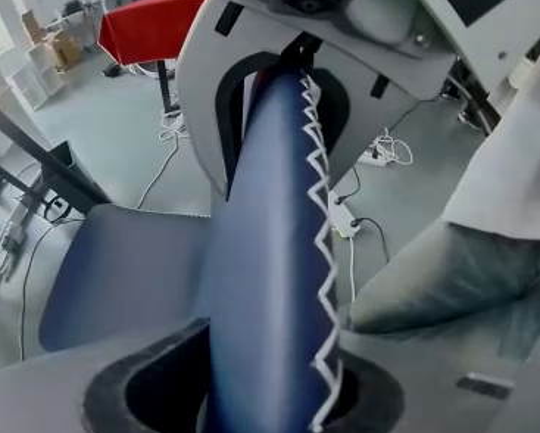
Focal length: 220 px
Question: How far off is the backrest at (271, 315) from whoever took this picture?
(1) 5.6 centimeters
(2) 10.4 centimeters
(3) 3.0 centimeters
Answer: (1)

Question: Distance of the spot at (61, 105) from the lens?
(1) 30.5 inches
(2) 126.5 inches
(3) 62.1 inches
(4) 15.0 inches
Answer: (3)

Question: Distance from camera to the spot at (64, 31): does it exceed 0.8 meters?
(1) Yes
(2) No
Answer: (1)

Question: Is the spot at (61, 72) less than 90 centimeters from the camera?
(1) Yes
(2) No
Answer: (2)

